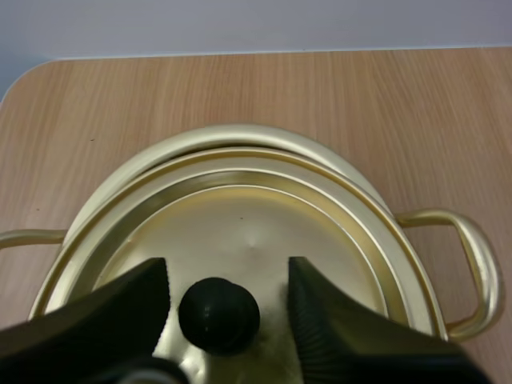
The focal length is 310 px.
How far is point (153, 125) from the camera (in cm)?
25.1
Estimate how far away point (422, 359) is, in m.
0.049
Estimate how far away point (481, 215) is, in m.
0.209
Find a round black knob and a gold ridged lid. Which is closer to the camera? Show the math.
Round black knob: pixel (218, 314), depth ≈ 9.7 cm
Gold ridged lid: pixel (249, 211), depth ≈ 13.7 cm
Compare the depths: 9.7 < 13.7
Answer: round black knob
